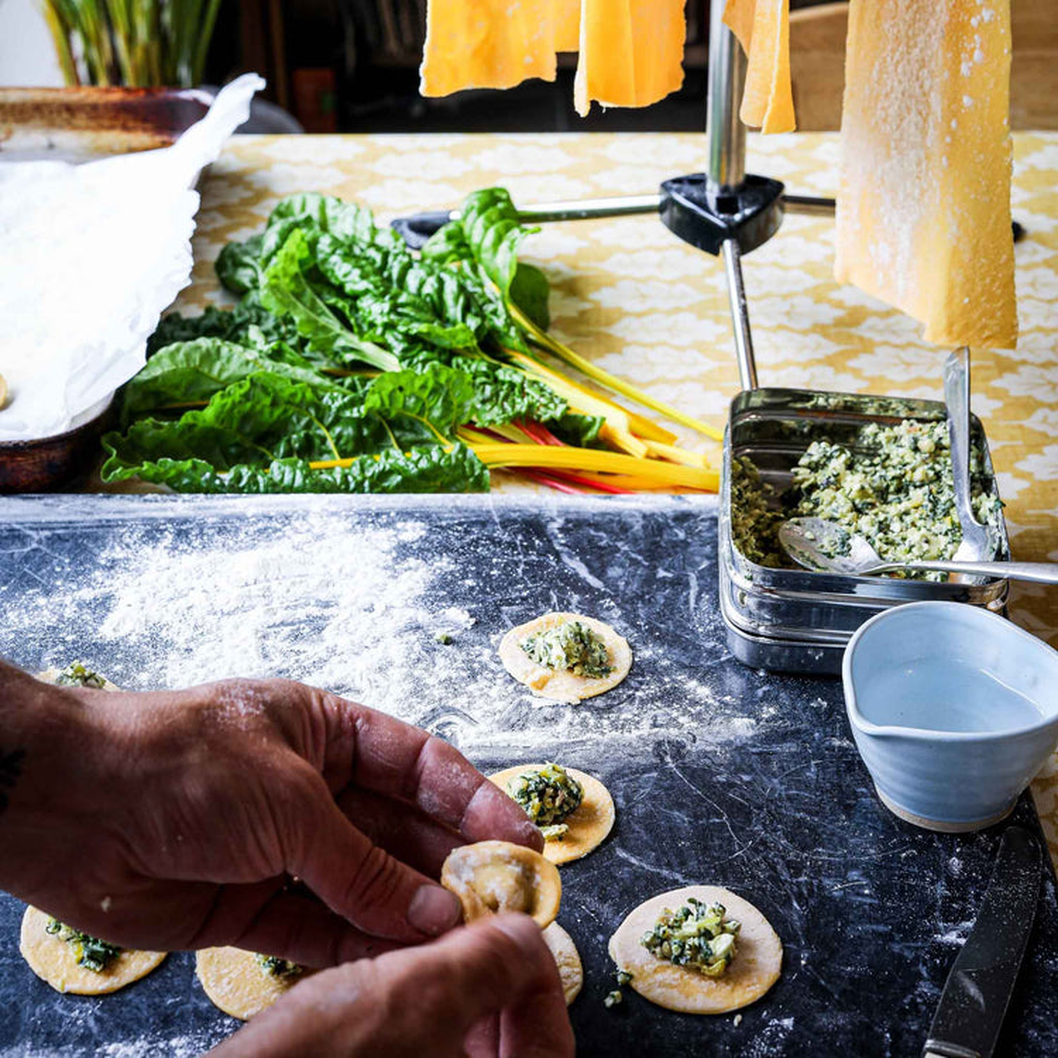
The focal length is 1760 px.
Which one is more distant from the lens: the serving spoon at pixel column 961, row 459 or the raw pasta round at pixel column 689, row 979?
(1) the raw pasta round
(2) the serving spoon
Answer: 2
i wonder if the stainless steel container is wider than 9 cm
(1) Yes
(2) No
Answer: 1
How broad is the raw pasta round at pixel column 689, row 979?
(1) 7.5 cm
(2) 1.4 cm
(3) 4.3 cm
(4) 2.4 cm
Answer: 1
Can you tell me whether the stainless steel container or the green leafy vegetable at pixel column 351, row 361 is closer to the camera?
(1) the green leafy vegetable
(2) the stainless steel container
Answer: 2
